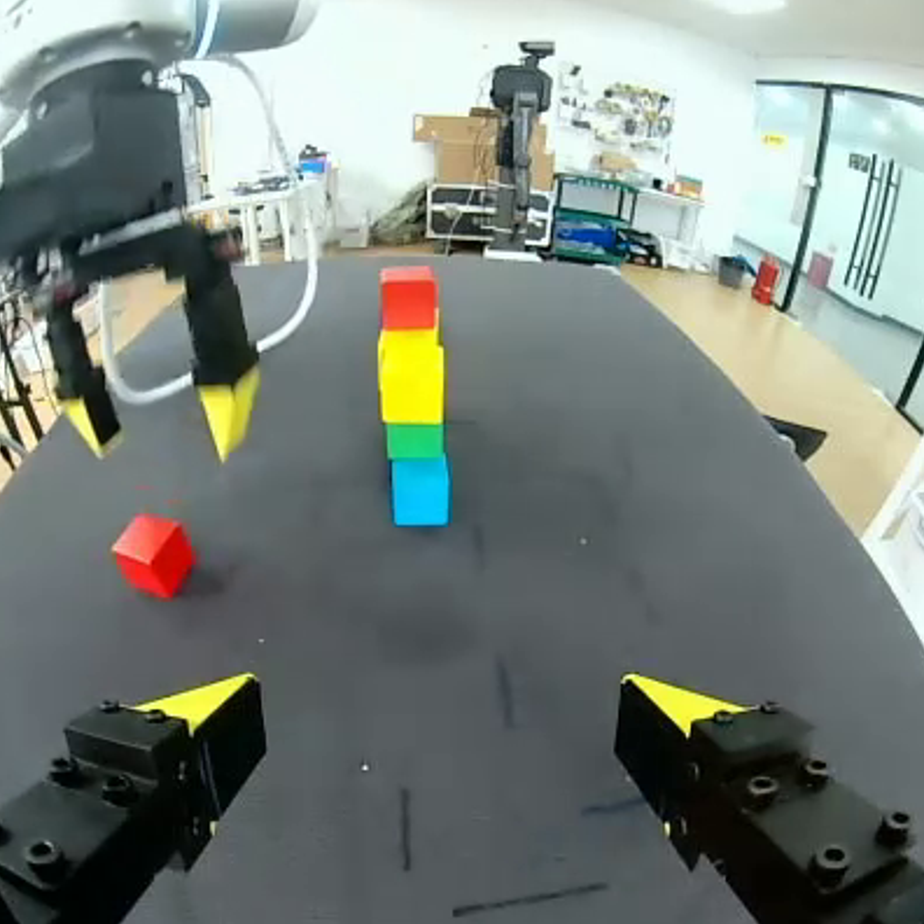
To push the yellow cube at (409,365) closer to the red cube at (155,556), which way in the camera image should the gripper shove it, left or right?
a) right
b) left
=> b) left
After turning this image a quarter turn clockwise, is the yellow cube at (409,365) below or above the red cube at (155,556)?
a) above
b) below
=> b) below
